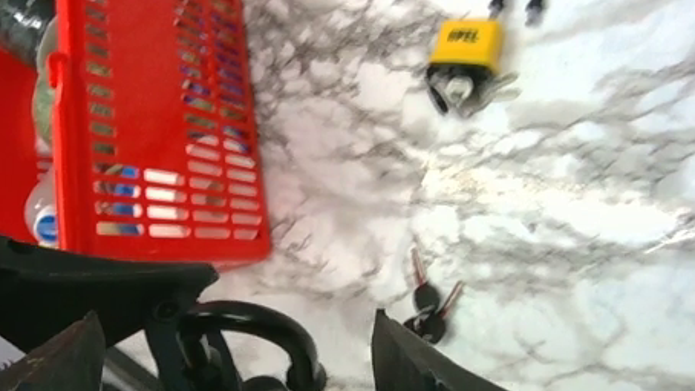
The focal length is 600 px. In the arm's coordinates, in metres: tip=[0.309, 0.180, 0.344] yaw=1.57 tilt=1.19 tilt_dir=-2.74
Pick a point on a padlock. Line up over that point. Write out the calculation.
Padlock: at (463, 65)
Going straight down, the gripper lands at: (612, 332)
Offset right in the picture ≈ -0.073 m
Offset up in the picture ≈ 0.195 m
Picture right, in the arm's axes = (cos(yaw), sin(yaw)) = (cos(1.57), sin(1.57)) = (0.001, 1.000)
Picture up, in the arm's axes = (-sin(yaw), cos(yaw)) = (-1.000, 0.001)
Move = offset right × picture right + offset up × picture up = -0.073 × (0.001, 1.000) + 0.195 × (-1.000, 0.001) = (-0.195, -0.073) m
New position = tip + move = (0.309, 0.180) + (-0.195, -0.073) = (0.114, 0.107) m
Distance to move = √((-0.195)² + (-0.073)²) = 0.208 m
Already lined up (within 0.02 m)? 0.208 ≥ 0.02, so no
